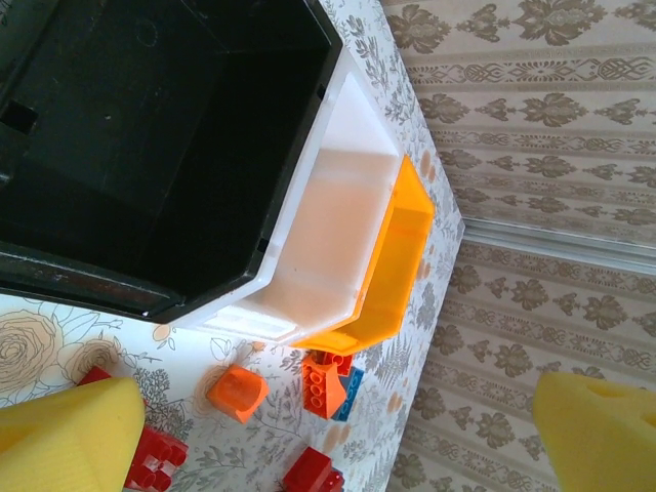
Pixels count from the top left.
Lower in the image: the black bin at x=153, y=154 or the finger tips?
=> The finger tips.
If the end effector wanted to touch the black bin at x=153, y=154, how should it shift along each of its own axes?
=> 10.2 cm left, then 2.1 cm up, then 15.3 cm forward.
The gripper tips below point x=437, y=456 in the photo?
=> No.
